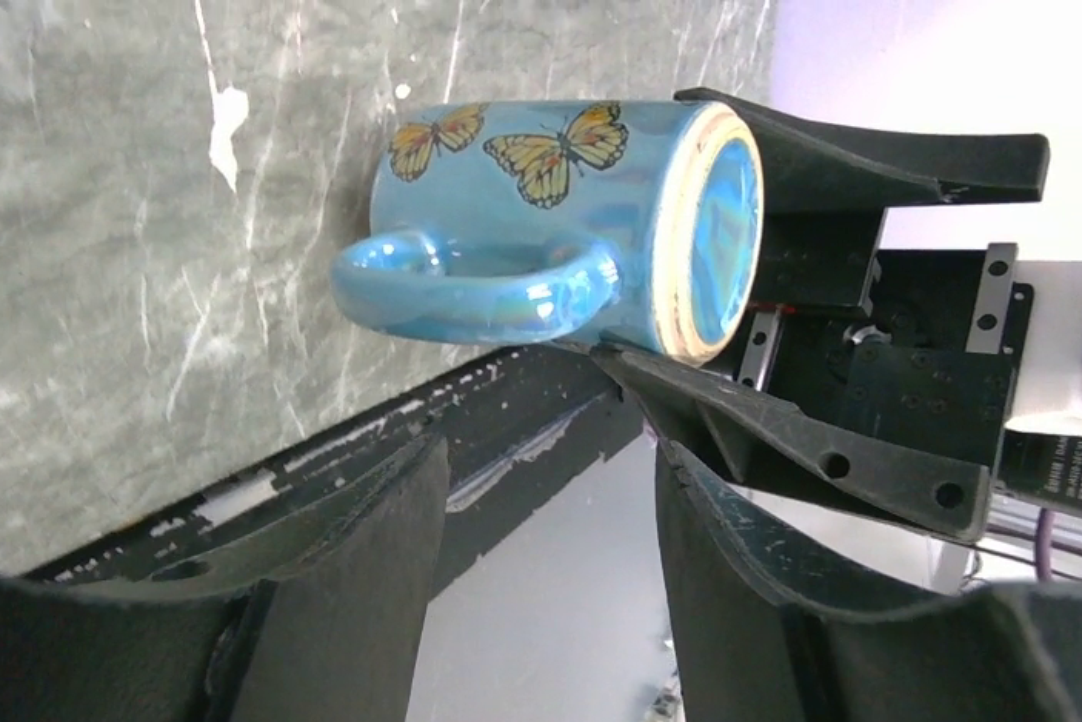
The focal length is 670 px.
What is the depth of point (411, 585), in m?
0.117
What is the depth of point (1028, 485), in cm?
26.1
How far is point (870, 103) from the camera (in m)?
0.693
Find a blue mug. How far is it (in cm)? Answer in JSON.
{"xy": [567, 211], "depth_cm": 18.9}
